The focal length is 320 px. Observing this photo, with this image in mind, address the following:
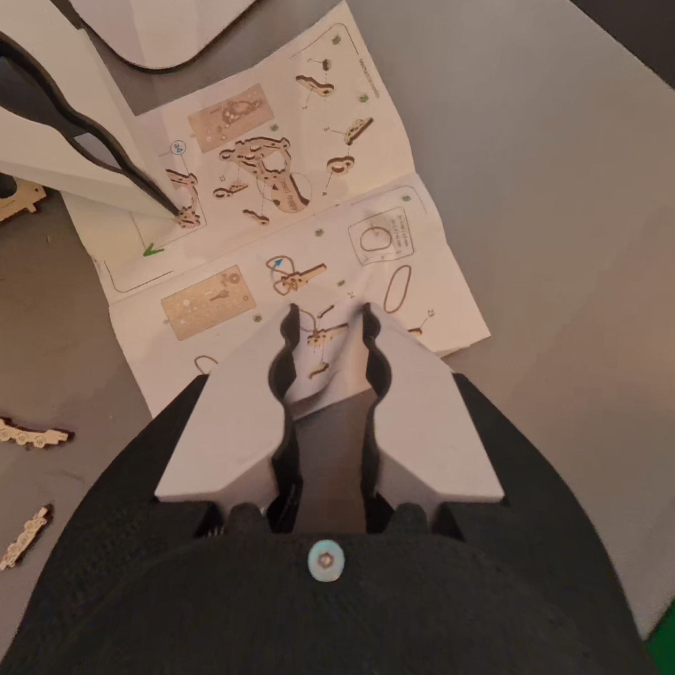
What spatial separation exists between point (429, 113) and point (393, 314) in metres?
0.10

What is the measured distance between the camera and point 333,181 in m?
0.16

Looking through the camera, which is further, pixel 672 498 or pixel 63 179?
pixel 672 498

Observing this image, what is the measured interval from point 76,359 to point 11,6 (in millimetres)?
129

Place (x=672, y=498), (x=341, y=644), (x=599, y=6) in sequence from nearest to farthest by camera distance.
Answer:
(x=341, y=644) → (x=672, y=498) → (x=599, y=6)

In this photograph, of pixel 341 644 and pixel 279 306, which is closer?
pixel 341 644

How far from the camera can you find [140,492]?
0.201ft

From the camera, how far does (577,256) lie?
0.16m

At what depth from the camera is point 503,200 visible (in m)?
0.16

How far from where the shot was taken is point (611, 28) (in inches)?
6.60

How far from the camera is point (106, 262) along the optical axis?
6.16 inches

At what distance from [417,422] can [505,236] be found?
0.405ft

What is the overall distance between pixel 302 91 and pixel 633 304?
195 mm

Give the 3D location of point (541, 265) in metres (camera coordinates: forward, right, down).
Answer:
(0.157, 0.099, -0.035)

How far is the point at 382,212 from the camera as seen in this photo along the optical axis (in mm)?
159

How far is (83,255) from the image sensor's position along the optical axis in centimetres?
15.7

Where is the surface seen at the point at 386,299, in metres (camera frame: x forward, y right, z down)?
(0.155, 0.024, -0.018)

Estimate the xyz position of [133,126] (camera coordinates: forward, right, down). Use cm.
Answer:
(13.1, -8.5, -8.8)

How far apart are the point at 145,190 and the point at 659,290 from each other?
0.24 meters

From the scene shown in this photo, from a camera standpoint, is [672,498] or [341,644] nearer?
[341,644]

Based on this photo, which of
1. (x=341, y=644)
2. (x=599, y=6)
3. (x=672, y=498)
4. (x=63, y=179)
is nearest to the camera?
(x=341, y=644)

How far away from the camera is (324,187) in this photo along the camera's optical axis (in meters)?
0.16

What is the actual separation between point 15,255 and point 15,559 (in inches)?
5.70
